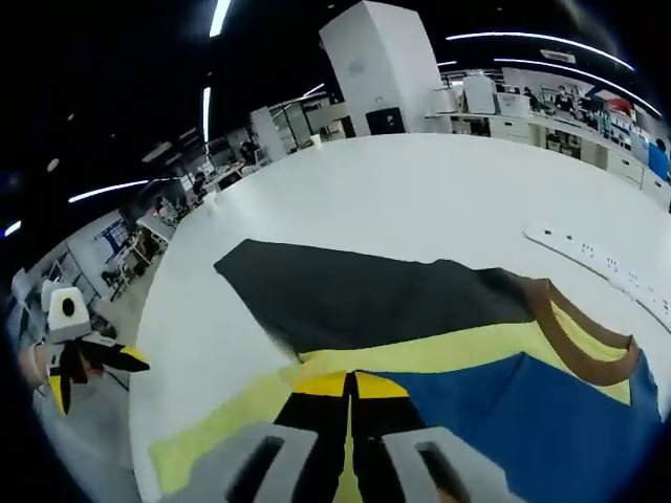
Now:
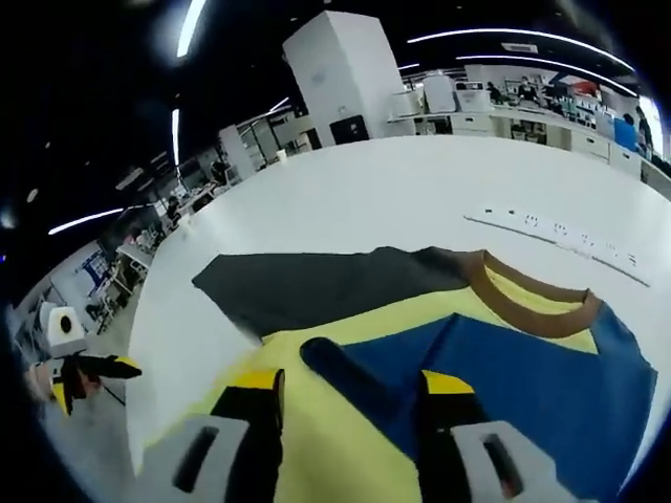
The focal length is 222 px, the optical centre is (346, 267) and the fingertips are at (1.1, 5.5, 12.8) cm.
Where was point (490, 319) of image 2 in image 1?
[553, 361]
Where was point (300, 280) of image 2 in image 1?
[343, 284]
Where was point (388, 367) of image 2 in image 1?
[451, 409]
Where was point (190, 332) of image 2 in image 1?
[208, 325]
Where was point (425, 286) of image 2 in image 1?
[491, 315]
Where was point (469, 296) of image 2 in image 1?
[535, 332]
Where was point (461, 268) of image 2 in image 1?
[527, 298]
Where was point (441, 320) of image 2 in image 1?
[509, 359]
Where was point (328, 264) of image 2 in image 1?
[378, 270]
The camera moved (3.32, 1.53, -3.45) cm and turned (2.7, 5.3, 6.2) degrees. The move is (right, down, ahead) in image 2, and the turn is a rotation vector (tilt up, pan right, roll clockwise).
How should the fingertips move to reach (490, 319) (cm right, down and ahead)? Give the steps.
Same point in image 1: (553, 361)
Lens distortion: too large to triangulate
Depth by eye: about 13.6 cm
Right of the camera: about 10.6 cm
Down from the camera: about 3.8 cm
From the fingertips = (right, down, depth) - fingertips = (10.6, 3.8, 13.6) - (1.1, 5.5, 12.8) = (9.5, -1.7, 0.8) cm
Would the fingertips close on that exact spot? no
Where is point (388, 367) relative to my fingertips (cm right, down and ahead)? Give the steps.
Same point in image 1: (451, 409)
Lens distortion: too large to triangulate
Depth by eye: about 13.6 cm
Right of the camera: about 2.8 cm
Down from the camera: about 6.7 cm
From the fingertips = (right, down, depth) - fingertips = (2.8, 6.7, 13.6) - (1.1, 5.5, 12.8) = (1.7, 1.2, 0.8) cm
Would the fingertips close on that exact spot? maybe
